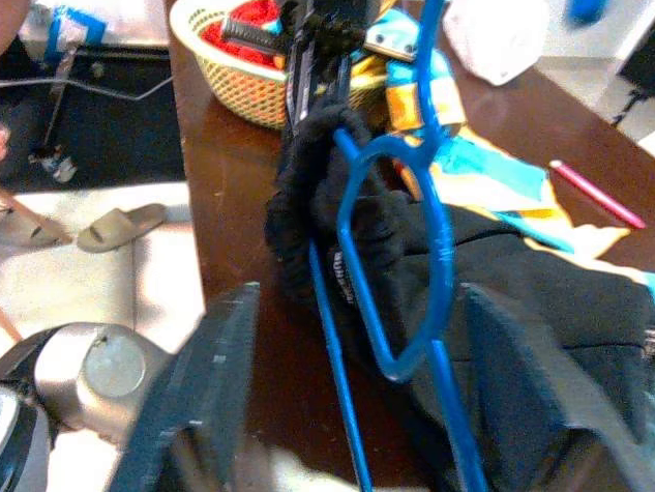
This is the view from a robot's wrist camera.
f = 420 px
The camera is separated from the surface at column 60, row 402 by 33 centimeters.
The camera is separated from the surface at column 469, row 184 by 41 centimeters.
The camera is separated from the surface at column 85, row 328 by 35 centimeters.
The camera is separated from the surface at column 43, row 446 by 29 centimeters.
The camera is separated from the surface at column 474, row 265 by 27 centimeters.
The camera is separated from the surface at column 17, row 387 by 31 centimeters.
